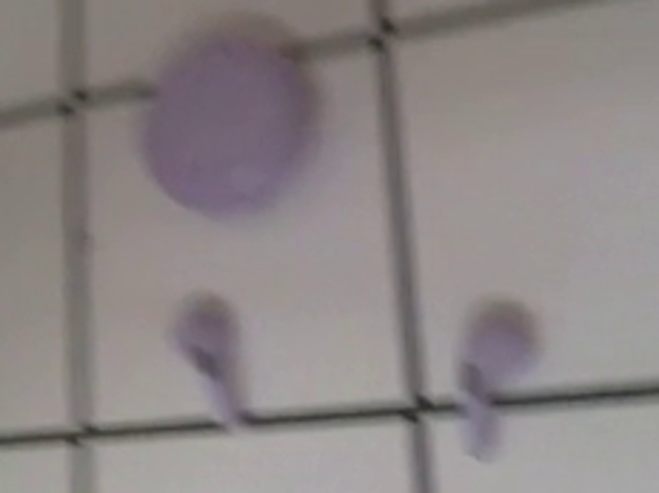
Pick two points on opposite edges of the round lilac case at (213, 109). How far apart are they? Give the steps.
Physical span ≈ 4.7 cm
Endpoints: (158, 82), (308, 157)
Span in pixels = √((308 − 158)² + (157 − 82)²) = 168 px
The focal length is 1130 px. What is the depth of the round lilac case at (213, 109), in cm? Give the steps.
Distance = focal length × physical span ÷ span in pixels = 1130 × 4.7 ÷ 168 = 31.6 cm
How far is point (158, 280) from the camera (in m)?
0.322
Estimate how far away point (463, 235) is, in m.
0.286
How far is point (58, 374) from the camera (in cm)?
33.0
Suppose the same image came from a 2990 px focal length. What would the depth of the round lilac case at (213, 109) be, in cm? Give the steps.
Distance = focal length × physical span ÷ span in pixels = 2990 × 4.7 ÷ 168 = 83.6 cm
